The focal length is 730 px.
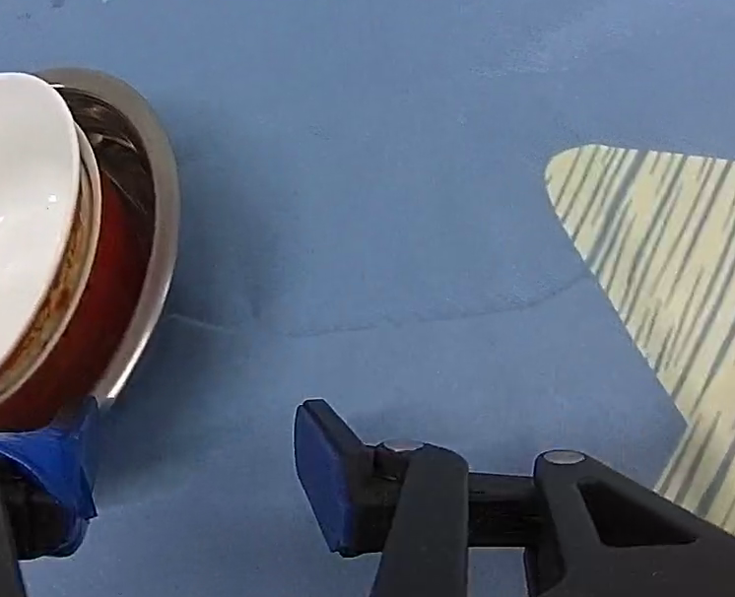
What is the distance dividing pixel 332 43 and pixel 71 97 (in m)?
0.093

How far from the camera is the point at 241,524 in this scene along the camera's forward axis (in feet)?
0.633

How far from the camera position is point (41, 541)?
0.099 m

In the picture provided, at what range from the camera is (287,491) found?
19.3cm

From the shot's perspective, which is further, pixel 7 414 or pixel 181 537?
pixel 181 537

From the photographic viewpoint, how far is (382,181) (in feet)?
0.727

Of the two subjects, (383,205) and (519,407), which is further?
(383,205)

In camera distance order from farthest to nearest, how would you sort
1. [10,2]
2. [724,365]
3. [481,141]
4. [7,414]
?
[10,2]
[481,141]
[724,365]
[7,414]

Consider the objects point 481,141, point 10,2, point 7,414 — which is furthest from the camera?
point 10,2

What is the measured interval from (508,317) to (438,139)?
2.42 inches

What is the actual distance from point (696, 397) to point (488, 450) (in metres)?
0.055

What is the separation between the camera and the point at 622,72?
0.210m

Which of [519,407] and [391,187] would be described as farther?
[391,187]

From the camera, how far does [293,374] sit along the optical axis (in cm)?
20.6

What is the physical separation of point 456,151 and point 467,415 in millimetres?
79

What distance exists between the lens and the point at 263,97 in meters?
0.248

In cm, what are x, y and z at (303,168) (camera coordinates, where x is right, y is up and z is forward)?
(-2.0, 4.1, 23.2)

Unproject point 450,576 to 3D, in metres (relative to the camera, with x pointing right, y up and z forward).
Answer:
(0.009, -0.028, 0.070)

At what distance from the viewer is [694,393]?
0.172 m

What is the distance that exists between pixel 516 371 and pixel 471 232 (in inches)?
1.68

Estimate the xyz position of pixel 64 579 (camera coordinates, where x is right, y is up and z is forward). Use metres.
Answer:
(-0.088, -0.089, 0.200)

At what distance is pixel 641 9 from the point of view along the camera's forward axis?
0.215m

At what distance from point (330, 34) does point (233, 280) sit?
9.6 cm
